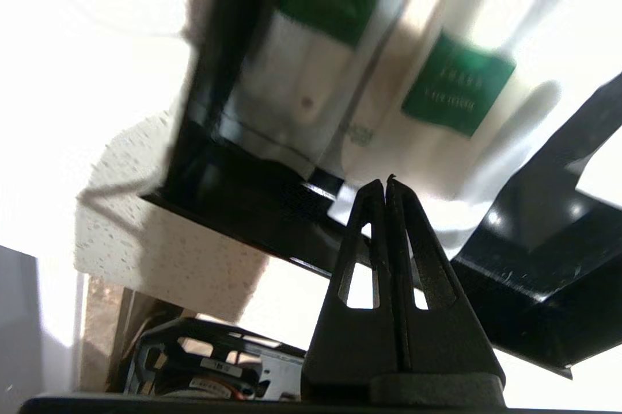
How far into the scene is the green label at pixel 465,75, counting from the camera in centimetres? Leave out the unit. 12.5
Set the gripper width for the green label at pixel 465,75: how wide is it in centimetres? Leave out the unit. 2.8
